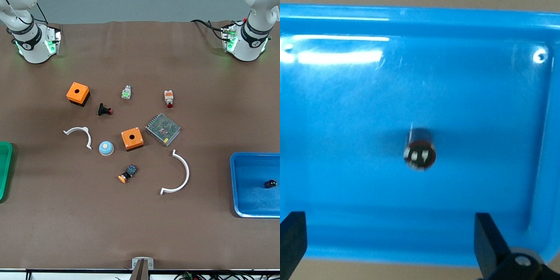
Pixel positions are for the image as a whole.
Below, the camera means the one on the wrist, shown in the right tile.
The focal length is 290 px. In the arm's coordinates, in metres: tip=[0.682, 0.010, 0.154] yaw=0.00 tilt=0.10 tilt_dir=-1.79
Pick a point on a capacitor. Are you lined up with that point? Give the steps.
Capacitor: pixel (419, 150)
Going straight down, the gripper lands at: (402, 151)
Gap right in the image: about 0.019 m
Gap up in the image: about 0.015 m
Image right, in the arm's axes = (cos(yaw), sin(yaw)) = (cos(0.00), sin(0.00)) = (1.000, 0.000)
Image up, in the arm's axes = (-sin(yaw), cos(yaw)) = (0.000, 1.000)
Move = gap right * image right + gap up * image up = 0.019 * (1.000, 0.000) + 0.015 * (0.000, 1.000) = (0.019, 0.015) m
Target = tip + move = (0.682, 0.010) + (0.019, 0.015) = (0.701, 0.025) m
Length of the move = sqrt(0.019^2 + 0.015^2) = 0.024 m
Lined up (within 0.02 m)? 0.024 >= 0.02, so no
